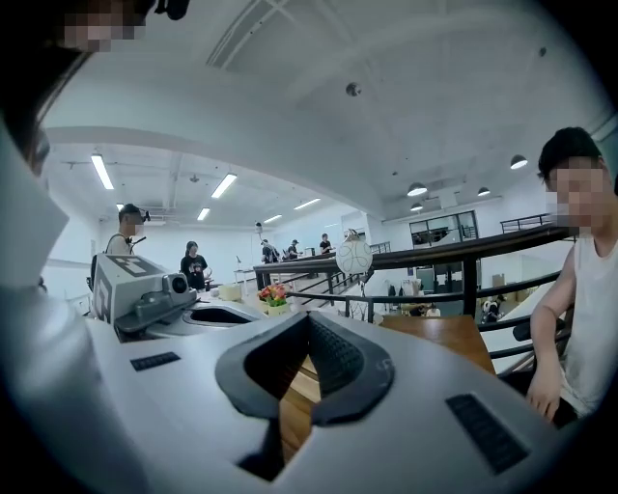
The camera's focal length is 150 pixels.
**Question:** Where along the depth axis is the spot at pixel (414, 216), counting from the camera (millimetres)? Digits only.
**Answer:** 5523

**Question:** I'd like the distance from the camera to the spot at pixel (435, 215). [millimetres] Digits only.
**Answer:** 4952

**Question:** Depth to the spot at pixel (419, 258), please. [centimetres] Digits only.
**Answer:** 54.1

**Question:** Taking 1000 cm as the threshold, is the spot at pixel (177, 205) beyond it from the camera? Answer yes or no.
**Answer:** no

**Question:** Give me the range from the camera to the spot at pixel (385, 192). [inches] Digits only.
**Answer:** 190.8

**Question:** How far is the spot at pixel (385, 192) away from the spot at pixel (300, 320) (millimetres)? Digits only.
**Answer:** 5828

